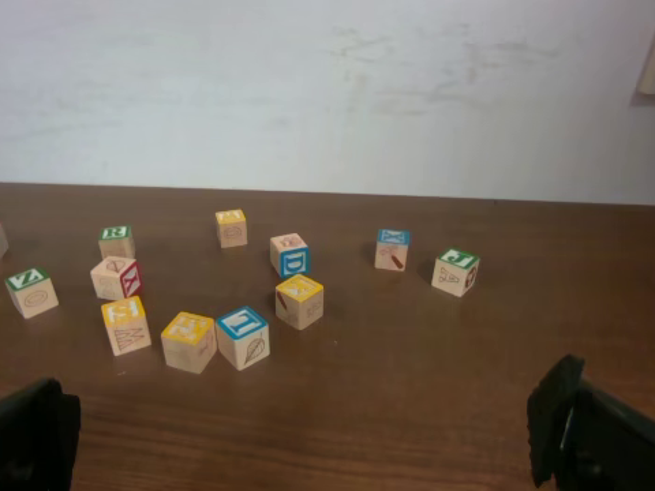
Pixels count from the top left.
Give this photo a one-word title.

Blocks

Tell me the distance between the pale wall at pixel (258, 82) and the point at (187, 33). Report lengths in cm. Roughly is fine.

11cm.

From the camera's viewpoint, is the point at (639, 134) closer in than the point at (336, 255)?

No.

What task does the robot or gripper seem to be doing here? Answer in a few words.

Picking up or arranging items

is the pale wall at pixel (258, 82) closer than 100cm to the camera

Yes.

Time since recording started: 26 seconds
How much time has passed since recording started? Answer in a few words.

26 seconds

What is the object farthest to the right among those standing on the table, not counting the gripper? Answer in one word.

Block

